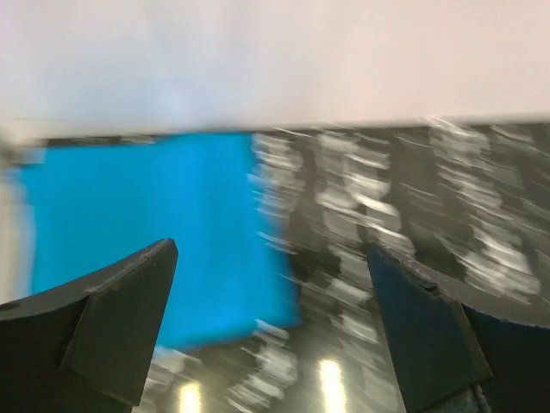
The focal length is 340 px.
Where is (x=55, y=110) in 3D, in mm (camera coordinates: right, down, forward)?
(-222, -97, 337)

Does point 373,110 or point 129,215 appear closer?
point 129,215

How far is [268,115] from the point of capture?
1.287 ft

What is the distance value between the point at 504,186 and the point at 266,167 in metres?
0.303

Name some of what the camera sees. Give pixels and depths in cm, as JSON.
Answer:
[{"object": "blue t-shirt", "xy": [146, 233], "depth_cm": 34.8}]

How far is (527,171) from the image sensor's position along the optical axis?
17.03 inches

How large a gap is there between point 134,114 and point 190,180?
0.298 feet

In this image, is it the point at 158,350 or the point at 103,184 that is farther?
the point at 103,184

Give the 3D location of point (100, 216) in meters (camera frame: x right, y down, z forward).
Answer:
(-0.183, 0.011, 0.350)

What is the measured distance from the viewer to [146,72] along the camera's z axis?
1.005 ft

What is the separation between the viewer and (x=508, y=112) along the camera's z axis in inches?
17.59

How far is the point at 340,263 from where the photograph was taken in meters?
0.368

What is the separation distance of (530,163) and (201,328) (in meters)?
0.458

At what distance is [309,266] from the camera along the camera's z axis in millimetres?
363

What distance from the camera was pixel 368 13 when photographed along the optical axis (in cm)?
27.0

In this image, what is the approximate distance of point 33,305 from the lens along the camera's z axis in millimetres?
76

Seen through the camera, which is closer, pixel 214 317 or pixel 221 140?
pixel 214 317

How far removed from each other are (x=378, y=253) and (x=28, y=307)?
0.121m
